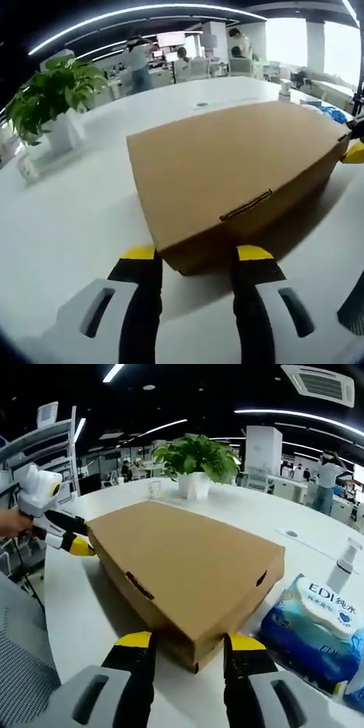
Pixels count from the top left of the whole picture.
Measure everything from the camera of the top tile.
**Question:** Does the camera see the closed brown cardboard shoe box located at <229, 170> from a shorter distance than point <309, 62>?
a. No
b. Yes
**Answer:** b. Yes

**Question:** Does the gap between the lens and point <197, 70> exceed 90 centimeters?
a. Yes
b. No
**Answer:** a. Yes

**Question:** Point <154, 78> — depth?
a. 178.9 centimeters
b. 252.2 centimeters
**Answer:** b. 252.2 centimeters

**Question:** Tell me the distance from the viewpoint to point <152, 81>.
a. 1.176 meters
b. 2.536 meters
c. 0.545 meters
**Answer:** b. 2.536 meters

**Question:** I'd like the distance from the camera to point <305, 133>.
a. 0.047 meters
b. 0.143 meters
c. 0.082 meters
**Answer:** b. 0.143 meters

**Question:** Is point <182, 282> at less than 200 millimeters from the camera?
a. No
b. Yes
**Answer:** b. Yes

